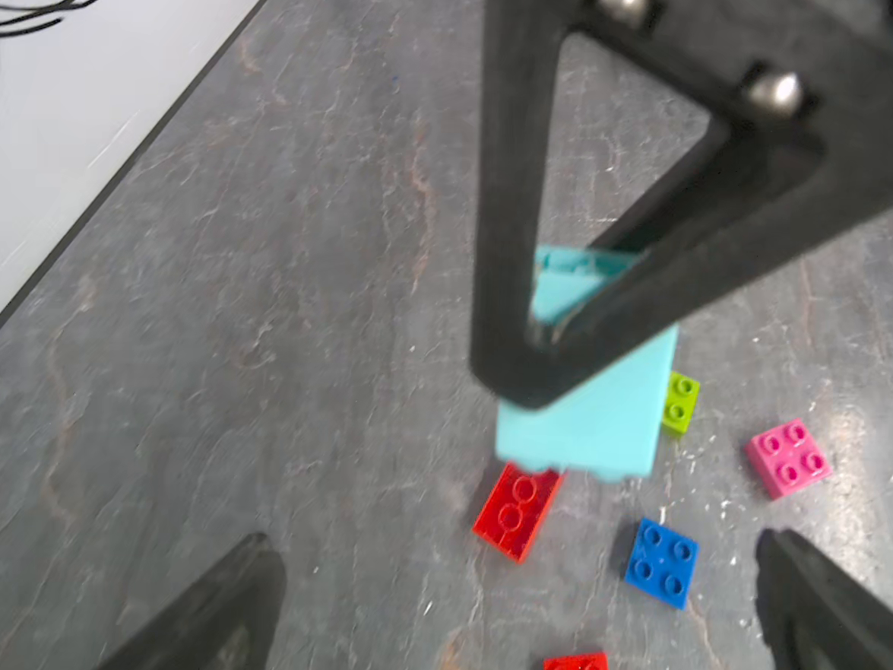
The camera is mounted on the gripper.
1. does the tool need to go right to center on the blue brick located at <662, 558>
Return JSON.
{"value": true}
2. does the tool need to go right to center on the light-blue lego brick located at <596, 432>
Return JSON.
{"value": true}
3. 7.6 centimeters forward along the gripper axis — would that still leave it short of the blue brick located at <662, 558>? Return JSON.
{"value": true}
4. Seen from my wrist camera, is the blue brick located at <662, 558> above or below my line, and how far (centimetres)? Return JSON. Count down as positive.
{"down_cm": 16.6}
